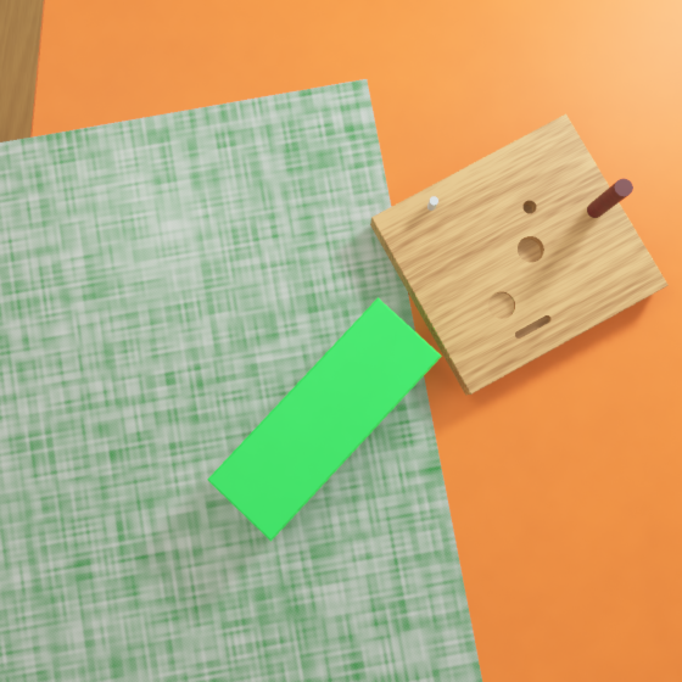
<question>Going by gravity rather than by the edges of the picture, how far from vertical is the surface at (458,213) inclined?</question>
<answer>90 deg</answer>
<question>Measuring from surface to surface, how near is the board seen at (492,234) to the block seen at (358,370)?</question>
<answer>0.006 m</answer>
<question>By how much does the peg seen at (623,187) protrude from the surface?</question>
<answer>0.046 m</answer>
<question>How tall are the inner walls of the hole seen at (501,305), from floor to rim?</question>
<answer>0.003 m</answer>
